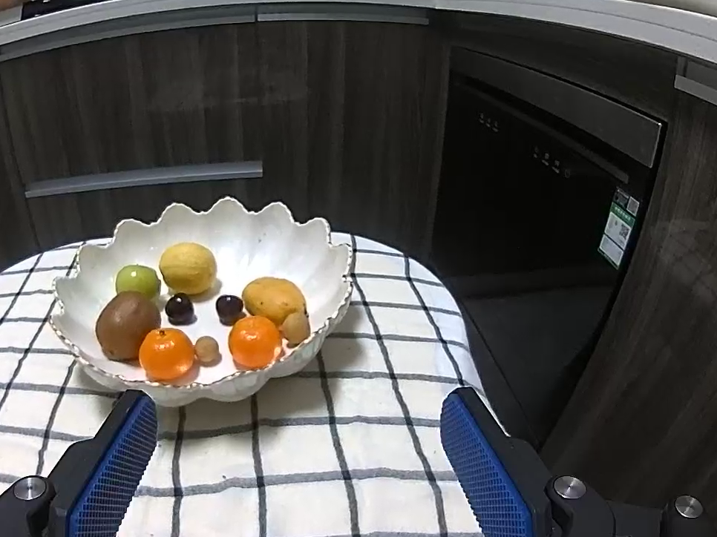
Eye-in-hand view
(1) If the checked cloth at pixel (291, 502) were pushed to the white scalloped bowl at pixel (246, 223), would it move closer to the viewer or farther from the viewer?
Solution: Farther
(2) To be at the lemon at pixel (186, 267), must the checked cloth at pixel (291, 502) go farther from the camera or closer to it?
Solution: Farther
(3) Using the wrist camera's axes, express the position of the lemon at pixel (186, 267) relative to the green fruit at pixel (136, 279) as left/right, up/down and forward/back distances. (in cm)
Solution: Right by 4.9 cm, up by 1.3 cm and forward by 1.6 cm
(4) With the white scalloped bowl at pixel (246, 223) as reference, answer right or left: where is the green fruit at pixel (136, 279) in the image?
Solution: Left
(5) In the photo, is the checked cloth at pixel (291, 502) right or left of the green fruit at pixel (136, 279)?
Solution: Right
